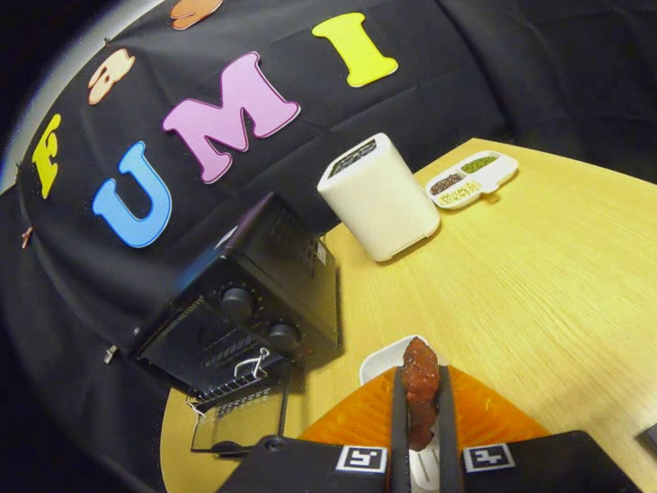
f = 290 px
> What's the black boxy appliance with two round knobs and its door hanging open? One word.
oven
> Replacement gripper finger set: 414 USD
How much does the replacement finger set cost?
414 USD
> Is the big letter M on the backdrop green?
No, the M is pinkish purple.
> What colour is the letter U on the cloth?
The U is blue.
> Need to know the nearer one: the pale wooden table at (598,273) or the tall white box-shaped appliance at (379,197).
the pale wooden table
> Estimate the distance from the camera to the spot at (485,419). In mm, please.
around 72 mm
